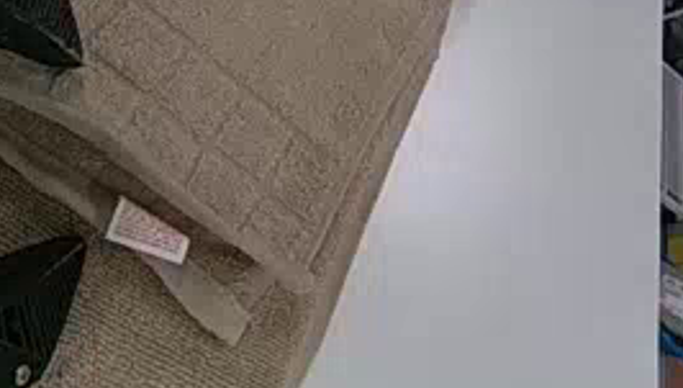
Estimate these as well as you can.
How far away does point column 412, row 150 sit from the point where this was shot in m?
Answer:
0.298 m
Estimate the distance that separates the small white label seen at column 150, row 232 and point column 437, row 44. Report lengths in m.
Answer:
0.187 m
I need to know which is nearer the camera, the small white label seen at column 150, row 232 or point column 453, row 170.
Answer:
the small white label seen at column 150, row 232
how much further is point column 437, row 44 than point column 342, row 34 from the cam
Report lengths in m.
Answer:
0.044 m
I need to know which of point column 537, row 330 and point column 591, row 158 is farther from the camera.
Answer:
point column 591, row 158
Camera-to-point column 632, row 44 range in m?
Answer:
0.450 m
